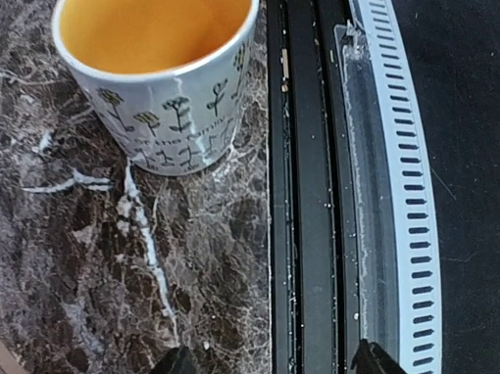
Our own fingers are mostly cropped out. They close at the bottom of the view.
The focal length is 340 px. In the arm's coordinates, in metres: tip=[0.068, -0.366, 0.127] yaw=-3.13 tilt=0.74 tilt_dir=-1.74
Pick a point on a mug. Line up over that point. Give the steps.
Mug: at (152, 23)
Where the gripper would land: (246, 324)
Error right in the image ~ -0.059 m
Error up in the image ~ 0.160 m
Image right, in the arm's axes = (cos(yaw), sin(yaw)) = (cos(-3.13), sin(-3.13)) = (-1.000, -0.012)
Image up, in the arm's axes = (-sin(yaw), cos(yaw)) = (0.012, -1.000)
Move = error right * image right + error up * image up = -0.059 * (-1.000, -0.012) + 0.160 * (0.012, -1.000) = (0.061, -0.159) m
Goal = tip + move = (0.068, -0.366) + (0.061, -0.159) = (0.129, -0.525) m
Distance to move = sqrt(0.061**2 + (-0.159)**2) = 0.170 m
Lined up before moving (within 0.02 m)? 0.170 >= 0.02, so no
